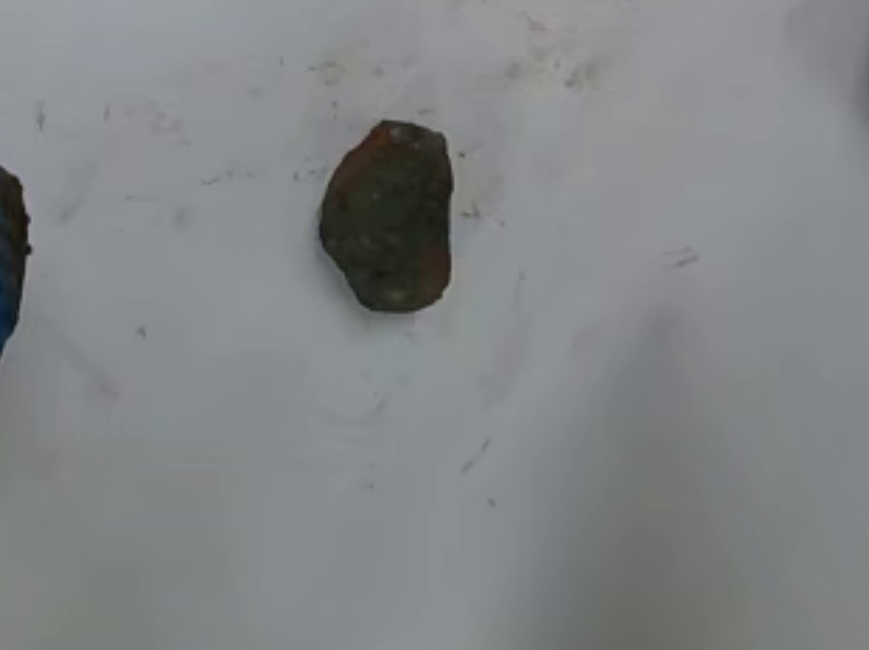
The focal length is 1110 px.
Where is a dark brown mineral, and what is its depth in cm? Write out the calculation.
Position in the image: (385, 211)
Opposite edges: (383, 312), (389, 121)
Apparent size = √((389 - 383)² + (312 - 121)²) = 191 px
Real size ≈ 2.9 cm
Distance from the camera = focal length · real size / apparent size = 1110 · 2.9 / 191 = 16.9 cm
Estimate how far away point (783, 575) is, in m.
0.197
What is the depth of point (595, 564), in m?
0.191
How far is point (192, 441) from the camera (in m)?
0.177
